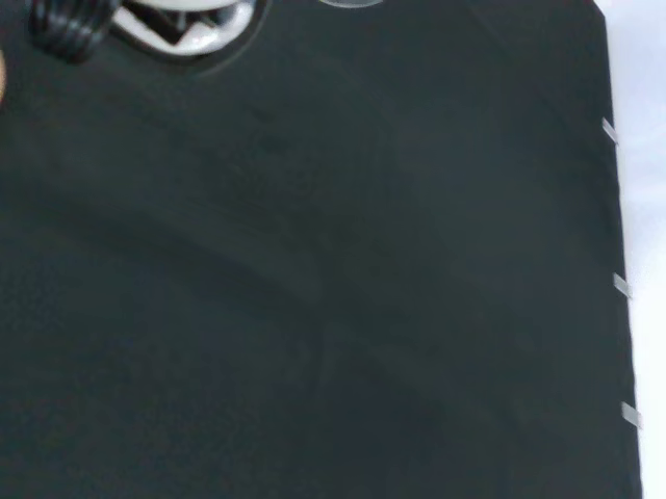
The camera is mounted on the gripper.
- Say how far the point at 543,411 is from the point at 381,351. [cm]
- around 23.1 cm
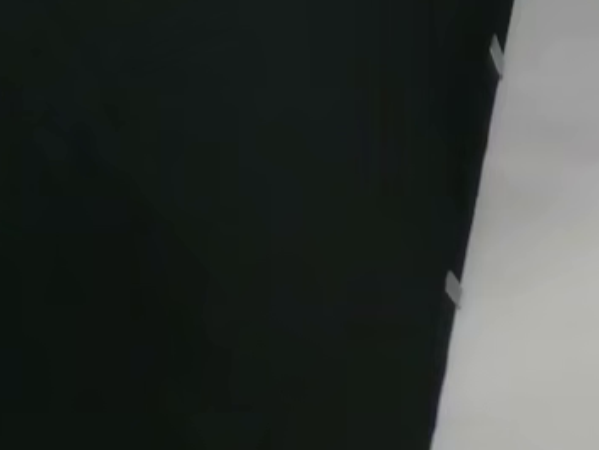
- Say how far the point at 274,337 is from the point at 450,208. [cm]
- around 32.8 cm
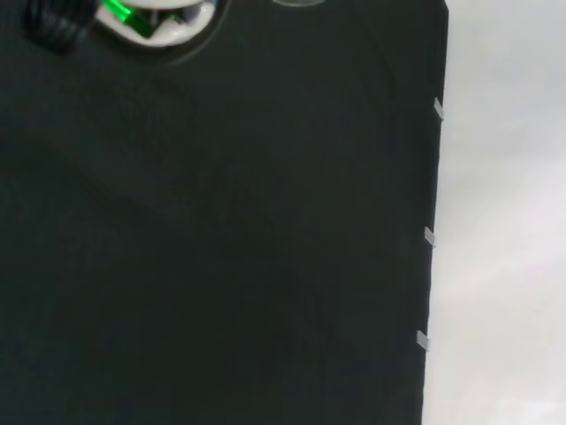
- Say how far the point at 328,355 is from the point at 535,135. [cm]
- around 53.3 cm
